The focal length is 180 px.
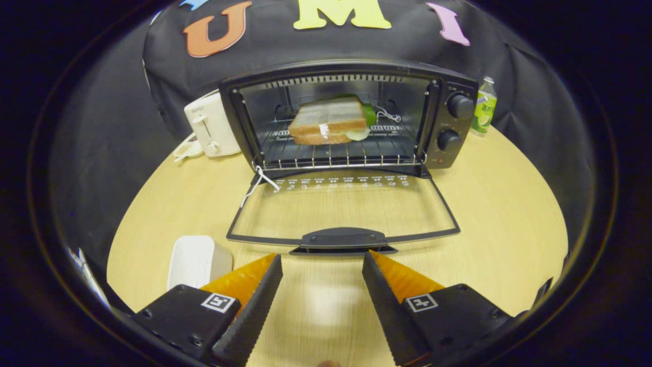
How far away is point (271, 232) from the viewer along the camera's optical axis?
210mm

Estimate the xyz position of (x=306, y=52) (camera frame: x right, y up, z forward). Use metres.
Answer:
(-0.066, 0.508, 0.456)

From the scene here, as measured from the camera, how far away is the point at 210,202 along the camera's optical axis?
0.827ft

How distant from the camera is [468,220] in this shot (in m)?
0.191

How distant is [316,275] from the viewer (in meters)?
0.165

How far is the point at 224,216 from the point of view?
229 mm

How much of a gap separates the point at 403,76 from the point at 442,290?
221 millimetres

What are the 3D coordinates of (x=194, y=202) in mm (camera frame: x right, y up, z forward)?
(-227, -38, 252)

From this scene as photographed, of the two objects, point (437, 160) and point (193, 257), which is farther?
point (437, 160)

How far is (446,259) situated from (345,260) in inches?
4.83

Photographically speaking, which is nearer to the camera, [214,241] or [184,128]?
[214,241]

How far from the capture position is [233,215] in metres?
0.232

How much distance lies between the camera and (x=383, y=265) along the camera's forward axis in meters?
0.115

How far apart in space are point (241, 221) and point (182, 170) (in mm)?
268

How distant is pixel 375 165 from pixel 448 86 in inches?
6.64

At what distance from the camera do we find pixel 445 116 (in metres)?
0.183

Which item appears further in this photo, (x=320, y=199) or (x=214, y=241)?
(x=320, y=199)
